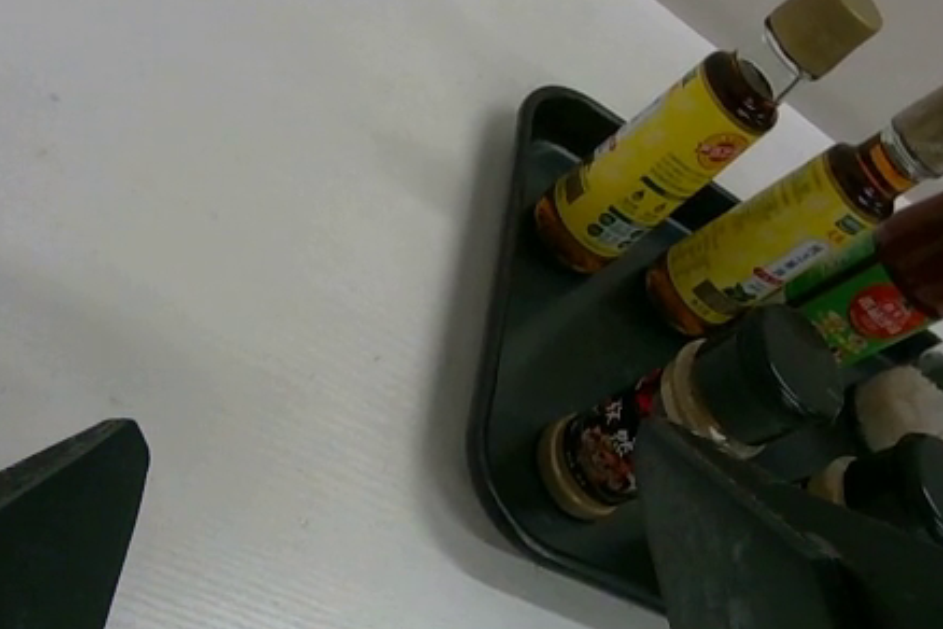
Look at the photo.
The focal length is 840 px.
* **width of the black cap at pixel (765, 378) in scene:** 4 cm.
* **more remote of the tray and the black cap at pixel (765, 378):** The tray.
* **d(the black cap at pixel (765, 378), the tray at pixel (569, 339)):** 13 cm.
